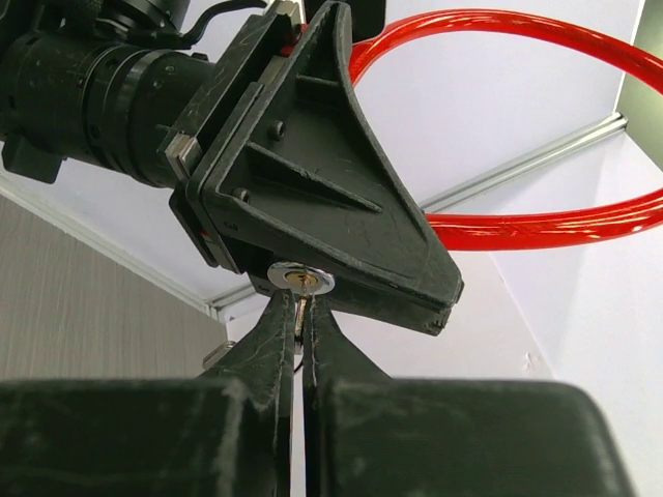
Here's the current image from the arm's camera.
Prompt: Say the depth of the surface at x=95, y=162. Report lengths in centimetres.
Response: roughly 19 centimeters

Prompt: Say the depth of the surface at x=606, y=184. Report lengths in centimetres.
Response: roughly 90 centimeters

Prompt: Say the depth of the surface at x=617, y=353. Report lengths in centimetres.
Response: roughly 76 centimeters

